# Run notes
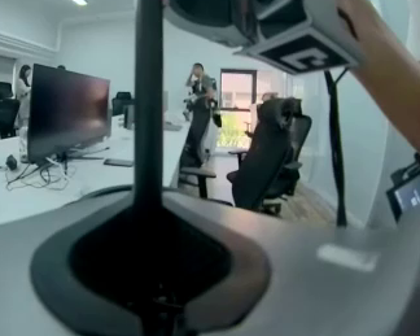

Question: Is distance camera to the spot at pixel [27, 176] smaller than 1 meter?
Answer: Yes

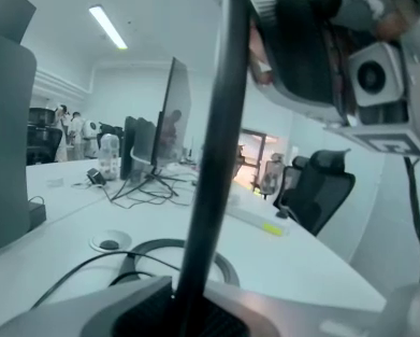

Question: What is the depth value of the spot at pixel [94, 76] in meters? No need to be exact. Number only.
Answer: 3.3

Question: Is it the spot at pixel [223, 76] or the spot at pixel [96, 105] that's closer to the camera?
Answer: spot at pixel [223, 76]

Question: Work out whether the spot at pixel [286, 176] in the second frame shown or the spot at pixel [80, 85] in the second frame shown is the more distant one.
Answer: spot at pixel [80, 85] in the second frame shown

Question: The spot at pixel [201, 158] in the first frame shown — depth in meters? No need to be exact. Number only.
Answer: 2.4

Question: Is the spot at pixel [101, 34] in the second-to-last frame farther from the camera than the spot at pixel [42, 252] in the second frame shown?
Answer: Yes

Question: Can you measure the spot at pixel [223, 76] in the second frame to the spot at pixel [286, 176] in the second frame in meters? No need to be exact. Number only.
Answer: 2.3

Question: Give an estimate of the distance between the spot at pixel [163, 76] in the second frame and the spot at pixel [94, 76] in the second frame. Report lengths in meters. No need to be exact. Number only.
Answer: 1.8

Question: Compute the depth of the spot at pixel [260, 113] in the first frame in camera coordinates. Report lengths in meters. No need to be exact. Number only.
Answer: 1.2

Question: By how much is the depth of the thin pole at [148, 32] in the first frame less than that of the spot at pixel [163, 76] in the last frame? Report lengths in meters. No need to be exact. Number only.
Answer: 3.5

